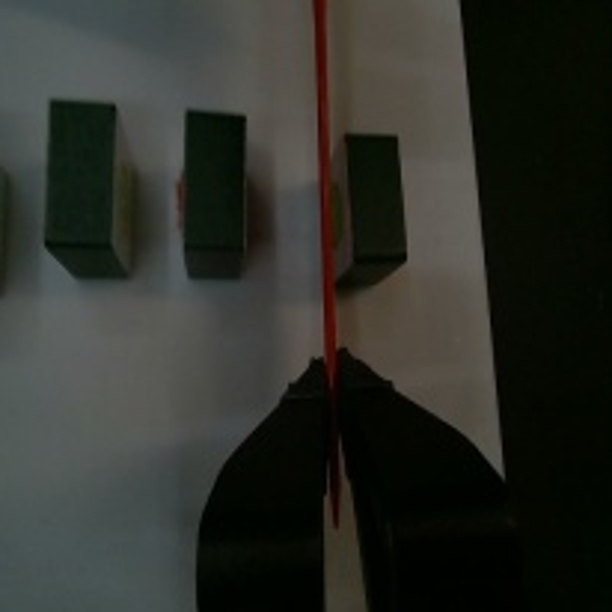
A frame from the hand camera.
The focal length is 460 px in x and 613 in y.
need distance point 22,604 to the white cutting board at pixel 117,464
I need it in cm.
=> 4
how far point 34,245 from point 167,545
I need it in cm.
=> 8
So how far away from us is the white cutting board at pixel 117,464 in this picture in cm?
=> 15
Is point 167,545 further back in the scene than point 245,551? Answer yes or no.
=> yes
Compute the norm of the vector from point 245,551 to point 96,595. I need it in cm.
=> 10
